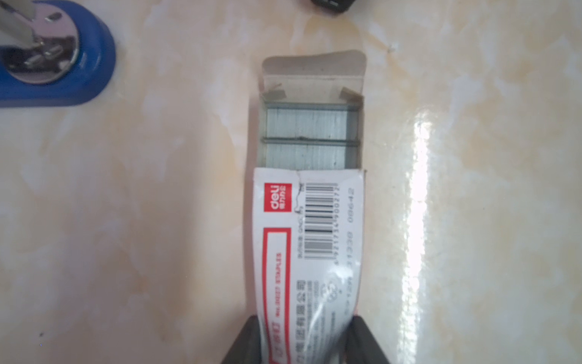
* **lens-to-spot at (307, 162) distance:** 10 cm
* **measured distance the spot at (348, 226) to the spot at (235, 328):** 6 cm
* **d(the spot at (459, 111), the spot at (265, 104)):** 8 cm
